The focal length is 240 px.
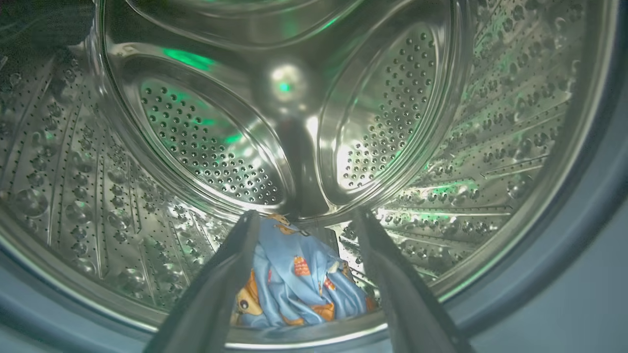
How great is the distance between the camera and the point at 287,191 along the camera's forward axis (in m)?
0.441

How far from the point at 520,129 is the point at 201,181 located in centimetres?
46.0

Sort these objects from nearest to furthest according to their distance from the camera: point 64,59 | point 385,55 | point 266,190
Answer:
point 64,59 → point 385,55 → point 266,190

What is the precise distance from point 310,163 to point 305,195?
67 mm

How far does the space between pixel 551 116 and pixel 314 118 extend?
0.914ft

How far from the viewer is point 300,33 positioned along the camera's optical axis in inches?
12.31

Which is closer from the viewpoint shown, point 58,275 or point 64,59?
point 58,275

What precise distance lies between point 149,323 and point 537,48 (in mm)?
438

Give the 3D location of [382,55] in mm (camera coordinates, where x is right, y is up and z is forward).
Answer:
(97, 200, 349)

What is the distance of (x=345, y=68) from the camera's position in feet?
1.129

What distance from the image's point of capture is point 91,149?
11.25 inches

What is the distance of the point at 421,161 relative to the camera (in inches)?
16.27

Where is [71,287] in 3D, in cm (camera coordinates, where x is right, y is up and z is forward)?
(-15.7, -6.1, 14.4)

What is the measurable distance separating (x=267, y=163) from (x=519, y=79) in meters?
0.360

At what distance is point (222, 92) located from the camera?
346 mm

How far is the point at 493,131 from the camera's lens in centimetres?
29.8

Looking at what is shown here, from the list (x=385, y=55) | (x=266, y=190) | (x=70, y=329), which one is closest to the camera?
(x=70, y=329)

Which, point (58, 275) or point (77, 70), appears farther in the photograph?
point (77, 70)

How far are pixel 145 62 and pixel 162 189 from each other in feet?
0.600

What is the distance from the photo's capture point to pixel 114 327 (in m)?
0.151

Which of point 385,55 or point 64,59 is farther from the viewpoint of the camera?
point 385,55

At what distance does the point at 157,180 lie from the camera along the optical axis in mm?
366

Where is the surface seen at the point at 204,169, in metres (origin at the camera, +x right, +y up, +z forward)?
(-0.193, 0.036, 0.409)
